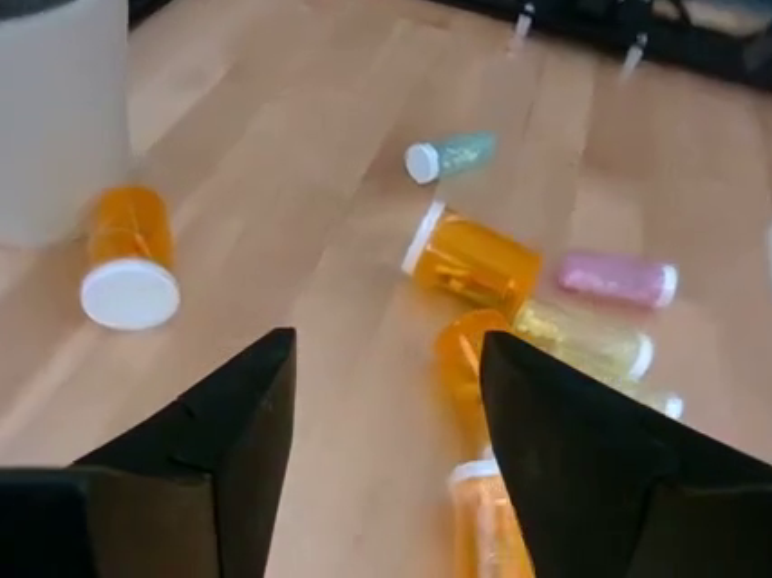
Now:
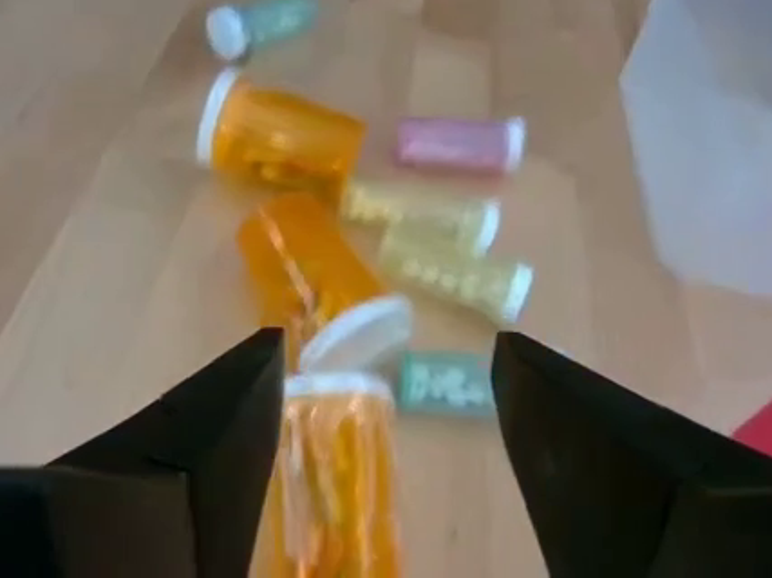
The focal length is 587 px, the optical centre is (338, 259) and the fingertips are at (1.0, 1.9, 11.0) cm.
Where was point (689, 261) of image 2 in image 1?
out of view
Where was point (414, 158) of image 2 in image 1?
[575, 285]
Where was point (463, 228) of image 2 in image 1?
[620, 355]
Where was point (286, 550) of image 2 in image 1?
out of view
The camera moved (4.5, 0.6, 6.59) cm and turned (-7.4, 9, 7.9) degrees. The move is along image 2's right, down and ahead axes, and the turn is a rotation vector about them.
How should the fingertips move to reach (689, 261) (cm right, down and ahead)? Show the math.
Match in image 1: out of view, so can't triangulate
Depth ≈ 27.8 cm
Right of the camera ≈ 16.8 cm
Down from the camera ≈ 0.1 cm
From the fingertips = (right, down, depth) − fingertips = (16.8, 0.1, 27.8) − (1.0, 1.9, 11.0) = (15.8, -1.8, 16.8) cm
Between the fingers? no
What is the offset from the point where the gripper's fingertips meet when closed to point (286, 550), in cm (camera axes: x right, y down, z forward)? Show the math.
Match in image 1: out of view, so can't triangulate
Depth ≈ 16.7 cm
Right of the camera = (x − centre x) × depth ÷ focal length = (286 − 338) × 16.7 ÷ 587 = -1.5 cm
Down from the camera = (y − centre y) × depth ÷ focal length = (550 − 259) × 16.7 ÷ 587 = 8.3 cm
From the fingertips = (right, down, depth) − fingertips = (-1.5, 8.3, 16.7) − (1.0, 1.9, 11.0) = (-2.5, 6.4, 5.7) cm
Between the fingers? no
